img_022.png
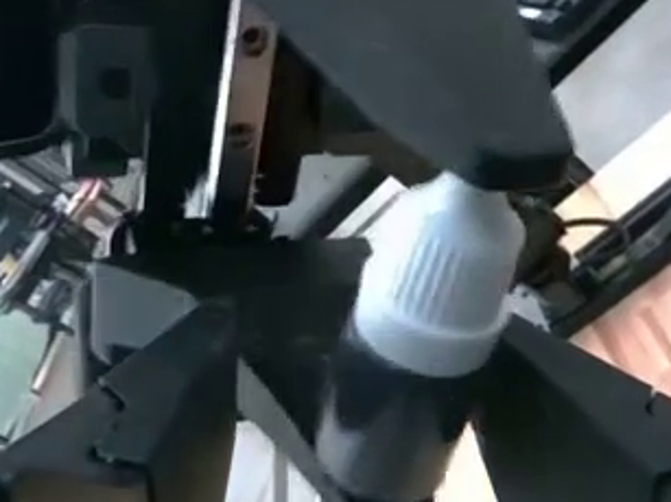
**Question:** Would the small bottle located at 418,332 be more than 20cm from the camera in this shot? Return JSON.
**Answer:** {"answer": false}

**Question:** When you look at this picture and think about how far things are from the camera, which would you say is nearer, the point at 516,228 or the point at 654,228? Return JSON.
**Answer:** {"answer": "point at 516,228"}

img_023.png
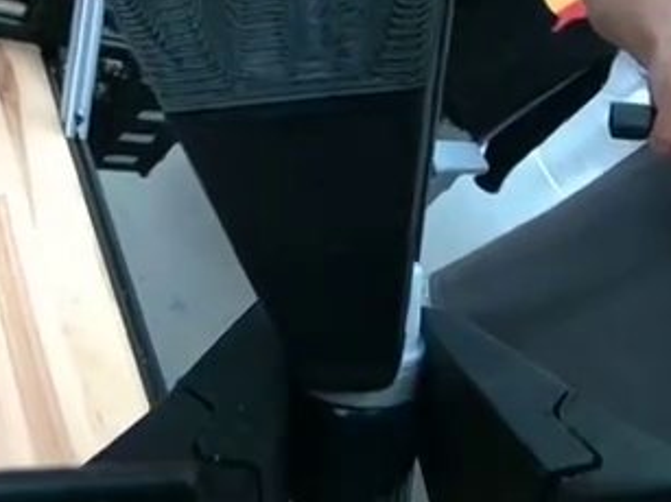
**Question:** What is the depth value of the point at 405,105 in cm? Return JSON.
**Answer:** {"answer_cm": 6.2}

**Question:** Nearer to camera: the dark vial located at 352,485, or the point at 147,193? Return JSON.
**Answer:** {"answer": "dark vial located at 352,485"}

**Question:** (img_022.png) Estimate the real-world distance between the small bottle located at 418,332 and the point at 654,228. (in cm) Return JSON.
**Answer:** {"answer_cm": 67.5}

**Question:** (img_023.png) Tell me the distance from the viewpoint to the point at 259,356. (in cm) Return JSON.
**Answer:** {"answer_cm": 8.3}

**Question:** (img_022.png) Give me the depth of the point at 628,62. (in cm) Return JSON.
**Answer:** {"answer_cm": 230.7}

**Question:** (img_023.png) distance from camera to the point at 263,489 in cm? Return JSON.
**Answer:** {"answer_cm": 6.7}

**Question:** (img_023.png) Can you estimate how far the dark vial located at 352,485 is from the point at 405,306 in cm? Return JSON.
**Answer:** {"answer_cm": 2.8}

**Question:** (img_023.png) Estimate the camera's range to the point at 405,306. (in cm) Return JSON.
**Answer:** {"answer_cm": 7.9}

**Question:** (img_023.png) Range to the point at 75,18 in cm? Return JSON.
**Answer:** {"answer_cm": 60.6}

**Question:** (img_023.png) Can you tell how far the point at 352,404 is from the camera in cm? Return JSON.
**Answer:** {"answer_cm": 8.7}

